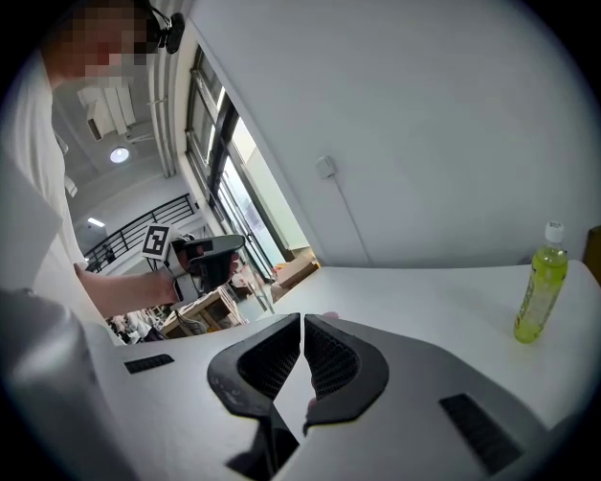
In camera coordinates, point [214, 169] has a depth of 2198 mm.
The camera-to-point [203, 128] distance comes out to 2340 mm.
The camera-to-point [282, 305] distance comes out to 699 mm.
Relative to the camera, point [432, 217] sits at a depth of 422 mm.
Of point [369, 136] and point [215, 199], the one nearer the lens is point [369, 136].
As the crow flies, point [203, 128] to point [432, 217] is 3974 mm.
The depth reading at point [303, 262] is 973 mm.
